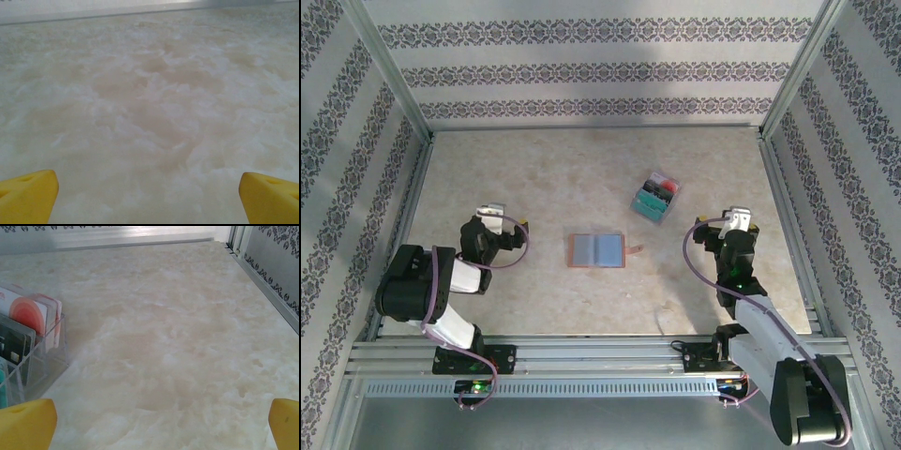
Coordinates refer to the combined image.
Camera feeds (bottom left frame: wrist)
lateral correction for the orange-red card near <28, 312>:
left
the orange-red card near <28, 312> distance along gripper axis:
0.138 m
